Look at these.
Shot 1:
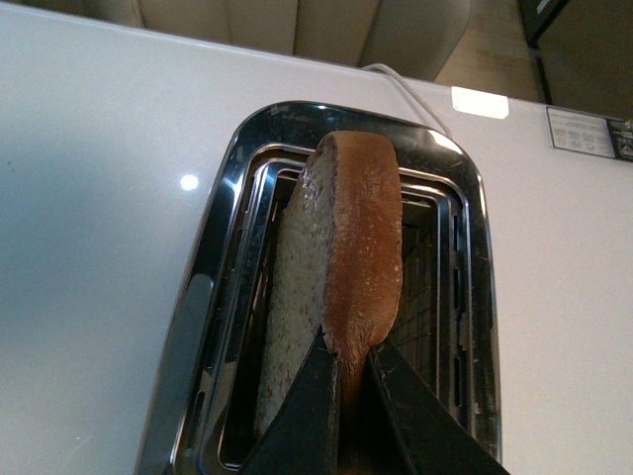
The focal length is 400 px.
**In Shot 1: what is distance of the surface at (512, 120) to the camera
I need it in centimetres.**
Approximately 51.2 cm

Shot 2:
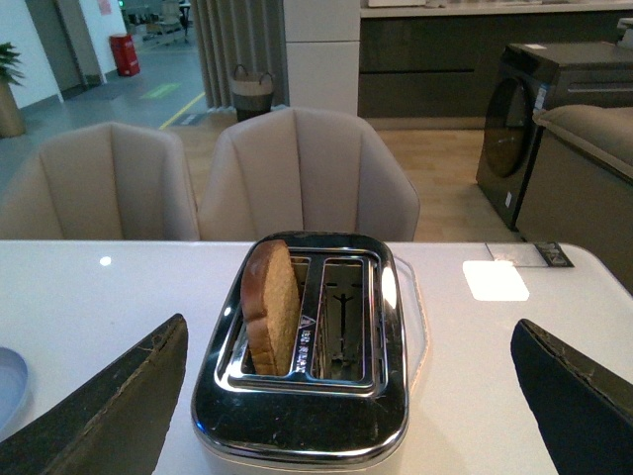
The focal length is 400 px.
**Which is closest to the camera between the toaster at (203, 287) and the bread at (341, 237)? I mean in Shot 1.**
The bread

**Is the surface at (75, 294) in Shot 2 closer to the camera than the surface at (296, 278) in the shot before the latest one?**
No

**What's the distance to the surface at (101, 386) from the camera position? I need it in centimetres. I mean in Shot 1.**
Approximately 32.0 cm

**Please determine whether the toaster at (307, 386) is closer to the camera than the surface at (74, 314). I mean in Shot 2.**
Yes

